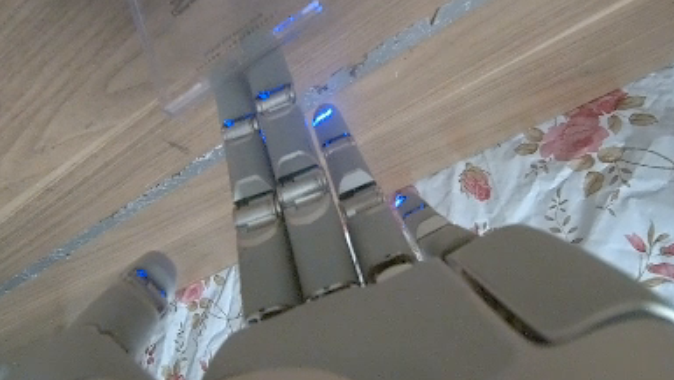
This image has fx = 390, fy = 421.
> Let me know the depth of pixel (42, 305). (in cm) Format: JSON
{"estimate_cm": 50.7}
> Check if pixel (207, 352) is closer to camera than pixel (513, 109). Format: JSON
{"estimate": false}
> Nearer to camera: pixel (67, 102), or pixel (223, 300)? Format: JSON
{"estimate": "pixel (67, 102)"}
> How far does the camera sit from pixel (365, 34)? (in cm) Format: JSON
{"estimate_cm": 24.3}
